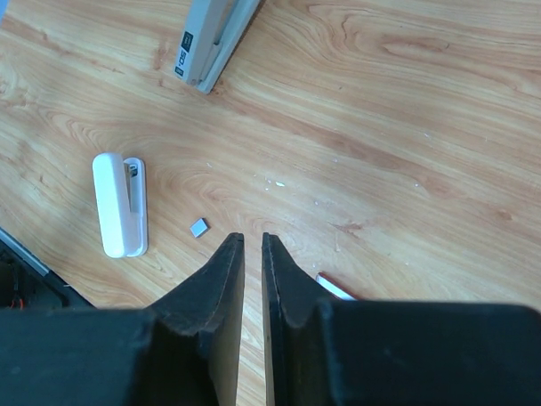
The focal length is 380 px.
Question: Can you tell how far the point at (383, 9) is from the camera?
Answer: ~331mm

Question: How far is the point at (302, 62) from where the picture was taken?
Answer: ~355mm

Question: Estimate how far the point at (383, 9) lies from the point at (302, 62) in the physical scene.
Answer: ~82mm

Question: Depth to the point at (517, 109), please.
Answer: ~287mm

